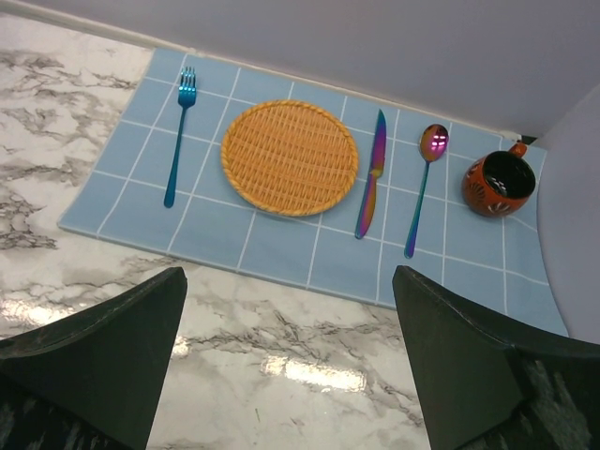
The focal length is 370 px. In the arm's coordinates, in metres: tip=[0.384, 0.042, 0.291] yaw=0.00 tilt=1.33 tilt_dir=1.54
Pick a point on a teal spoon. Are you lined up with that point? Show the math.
Teal spoon: at (434, 140)
Spot straight below the gripper: (263, 358)
Error right in the image ~ 0.225 m
Error up in the image ~ 0.289 m
Image right, in the arm's axes = (cos(yaw), sin(yaw)) = (cos(0.00), sin(0.00)) = (1.000, 0.000)
Image up, in the arm's axes = (-sin(yaw), cos(yaw)) = (0.000, 1.000)
Move = error right * image right + error up * image up = 0.225 * (1.000, 0.000) + 0.289 * (0.000, 1.000) = (0.225, 0.289) m
Target = tip + move = (0.384, 0.042) + (0.225, 0.289) = (0.609, 0.331) m
Distance to move = sqrt(0.225**2 + 0.289**2) = 0.366 m
Lined up (within 0.02 m)? 0.366 >= 0.02, so no
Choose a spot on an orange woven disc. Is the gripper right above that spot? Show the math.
Orange woven disc: at (288, 155)
Spot straight below the gripper: (263, 358)
Error right in the image ~ 0.021 m
Error up in the image ~ 0.255 m
Image right, in the arm's axes = (cos(yaw), sin(yaw)) = (cos(0.00), sin(0.00)) = (1.000, 0.000)
Image up, in the arm's axes = (-sin(yaw), cos(yaw)) = (0.000, 1.000)
Move = error right * image right + error up * image up = 0.021 * (1.000, 0.000) + 0.255 * (0.000, 1.000) = (0.021, 0.255) m
Target = tip + move = (0.384, 0.042) + (0.021, 0.255) = (0.405, 0.297) m
Distance to move = sqrt(0.021**2 + 0.255**2) = 0.256 m
Lined up (within 0.02 m)? 0.256 >= 0.02, so no
